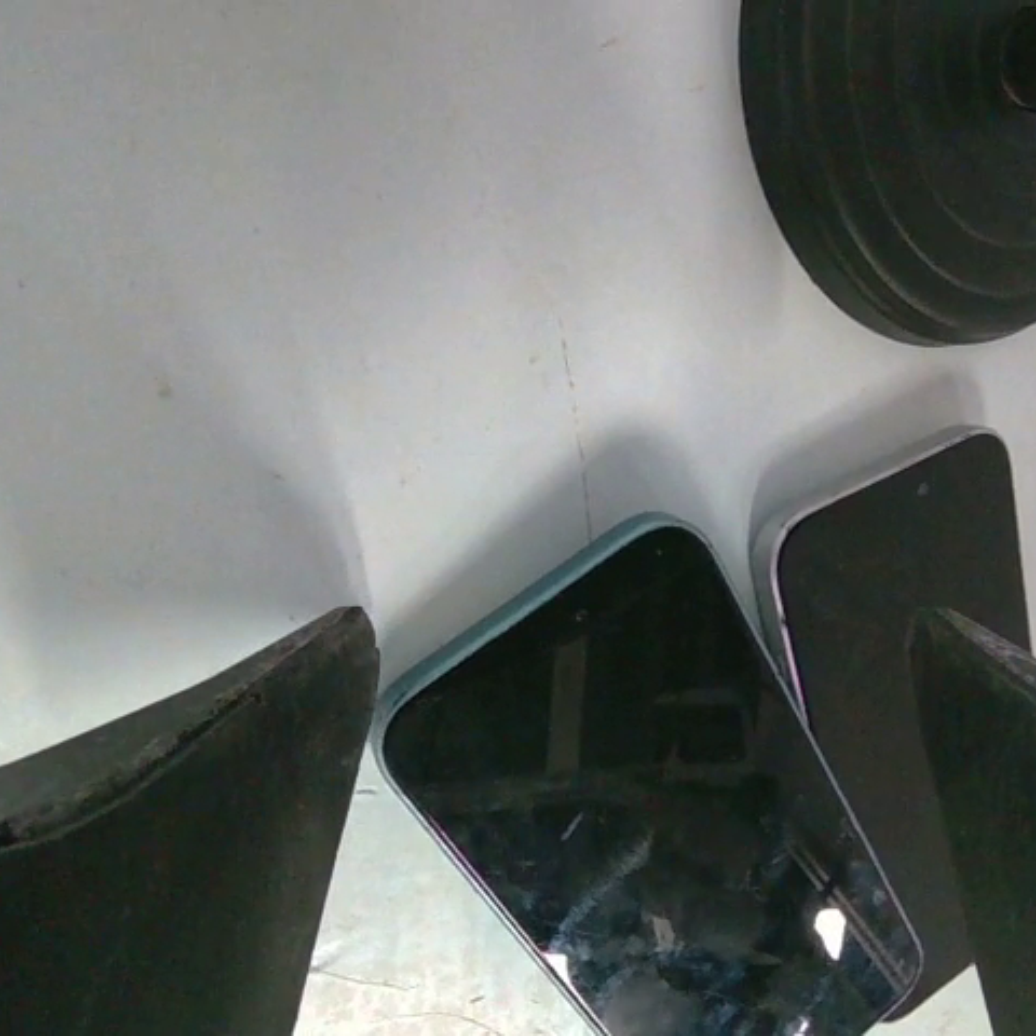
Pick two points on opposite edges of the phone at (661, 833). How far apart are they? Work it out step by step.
Actual size ≈ 7.2 cm
Opposite edges: (518, 933), (805, 733)
Size in pixels = √((805 - 518)² + (933 - 733)²) = 350 px
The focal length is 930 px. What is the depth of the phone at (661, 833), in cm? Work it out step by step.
Distance = focal length · actual size / size in pixels = 930 · 7.2 / 350 = 19.1 cm
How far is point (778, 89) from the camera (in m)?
0.173
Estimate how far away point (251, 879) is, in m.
0.105
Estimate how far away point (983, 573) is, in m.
0.223
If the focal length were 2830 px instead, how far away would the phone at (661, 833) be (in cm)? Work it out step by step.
Distance = focal length · actual size / size in pixels = 2830 · 7.2 / 350 = 58.2 cm
